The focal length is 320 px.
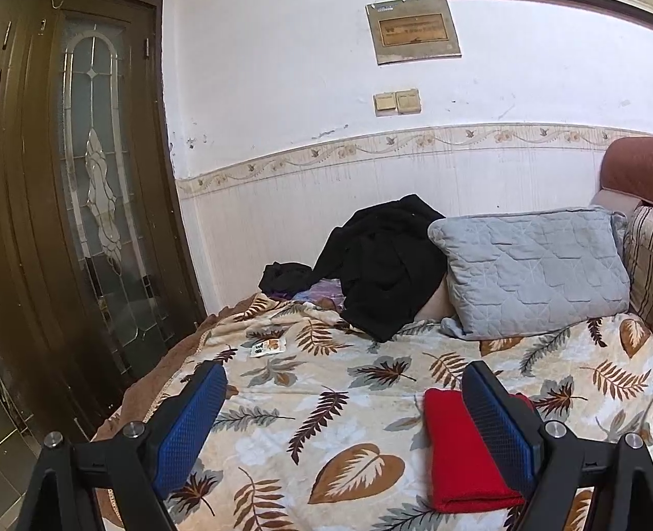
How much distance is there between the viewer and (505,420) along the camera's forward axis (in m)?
0.072

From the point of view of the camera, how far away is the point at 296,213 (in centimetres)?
128.5

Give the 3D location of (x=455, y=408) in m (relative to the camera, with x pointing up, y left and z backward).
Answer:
(-0.249, -0.223, -0.477)

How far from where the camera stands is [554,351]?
23.38 inches

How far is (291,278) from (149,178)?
0.771 metres

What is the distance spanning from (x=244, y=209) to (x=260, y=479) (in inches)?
44.61

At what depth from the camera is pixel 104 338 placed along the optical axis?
93.8 cm

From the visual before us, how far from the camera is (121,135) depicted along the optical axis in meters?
1.022

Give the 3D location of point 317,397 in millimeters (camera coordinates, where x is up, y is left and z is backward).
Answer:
(-279, 20, -631)

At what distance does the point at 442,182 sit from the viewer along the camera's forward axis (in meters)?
1.072

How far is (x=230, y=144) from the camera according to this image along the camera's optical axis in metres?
1.284

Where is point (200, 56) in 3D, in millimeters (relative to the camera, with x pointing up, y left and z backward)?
(999, 613, -1179)

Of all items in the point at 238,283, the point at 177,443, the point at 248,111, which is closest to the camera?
the point at 177,443

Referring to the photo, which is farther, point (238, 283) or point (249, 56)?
point (238, 283)

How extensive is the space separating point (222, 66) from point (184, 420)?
151.4cm

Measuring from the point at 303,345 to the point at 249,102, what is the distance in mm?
1020

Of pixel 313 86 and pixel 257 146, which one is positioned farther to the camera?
pixel 257 146

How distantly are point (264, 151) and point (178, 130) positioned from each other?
19.20 inches

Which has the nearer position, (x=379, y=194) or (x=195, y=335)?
(x=195, y=335)

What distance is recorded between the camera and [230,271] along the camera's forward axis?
147.9cm

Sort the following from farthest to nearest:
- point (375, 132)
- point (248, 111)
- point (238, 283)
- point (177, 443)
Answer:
point (238, 283) → point (248, 111) → point (375, 132) → point (177, 443)

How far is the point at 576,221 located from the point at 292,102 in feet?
3.635

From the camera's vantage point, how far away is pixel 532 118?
888 millimetres
